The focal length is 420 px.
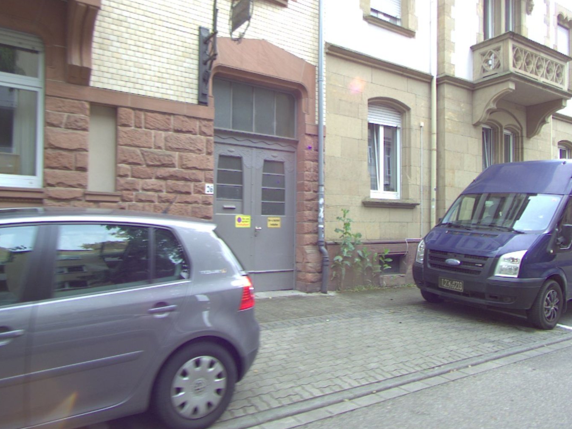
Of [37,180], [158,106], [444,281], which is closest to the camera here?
[37,180]

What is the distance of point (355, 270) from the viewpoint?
8.49m

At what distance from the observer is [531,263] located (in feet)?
20.4

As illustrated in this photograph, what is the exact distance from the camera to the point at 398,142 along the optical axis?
385 inches

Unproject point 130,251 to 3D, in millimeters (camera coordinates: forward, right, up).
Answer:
(3852, -1484, -336)

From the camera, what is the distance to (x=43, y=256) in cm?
230

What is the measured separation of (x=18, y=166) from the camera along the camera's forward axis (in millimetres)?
5529

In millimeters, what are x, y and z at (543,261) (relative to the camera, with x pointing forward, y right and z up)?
(6429, 3667, -652)

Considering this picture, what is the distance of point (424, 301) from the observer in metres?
7.55

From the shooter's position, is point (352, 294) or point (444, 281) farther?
point (352, 294)

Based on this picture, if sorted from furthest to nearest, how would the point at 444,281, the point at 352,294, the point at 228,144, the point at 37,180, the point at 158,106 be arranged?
the point at 352,294
the point at 228,144
the point at 444,281
the point at 158,106
the point at 37,180

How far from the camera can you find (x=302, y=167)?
782 centimetres

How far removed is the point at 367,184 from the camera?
31.6ft

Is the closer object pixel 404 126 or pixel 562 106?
pixel 404 126

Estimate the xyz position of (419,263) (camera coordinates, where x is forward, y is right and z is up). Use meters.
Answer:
(7.09, 2.15, -0.77)

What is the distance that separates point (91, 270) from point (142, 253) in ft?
1.71

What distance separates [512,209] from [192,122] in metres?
5.90

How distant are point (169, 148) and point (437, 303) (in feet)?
16.9

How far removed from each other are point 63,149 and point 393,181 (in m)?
6.97

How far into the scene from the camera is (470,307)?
7.40 m

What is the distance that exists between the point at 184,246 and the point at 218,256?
27cm

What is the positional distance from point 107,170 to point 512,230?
6.02m

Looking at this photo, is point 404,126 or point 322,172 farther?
point 404,126
